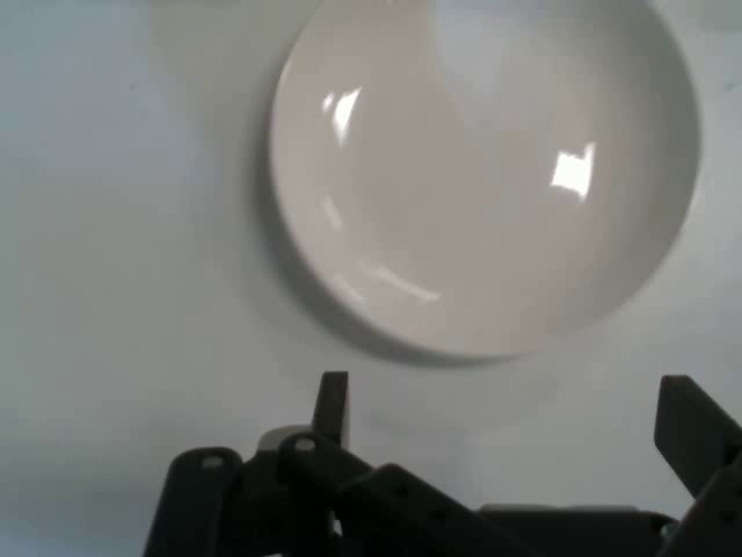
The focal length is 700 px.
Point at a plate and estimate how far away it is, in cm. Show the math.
Position in the image: (487, 174)
Edges: (257, 183), (695, 183)
Span in the image = 695 - 257 = 438 px
Physical span ≈ 18.7 cm
Distance from the camera = focal length * physical span / span in the image = 700 * 18.7 / 438 = 29.9 cm
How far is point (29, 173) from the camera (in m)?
0.32
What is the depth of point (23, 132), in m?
0.32
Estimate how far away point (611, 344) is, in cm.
31.7
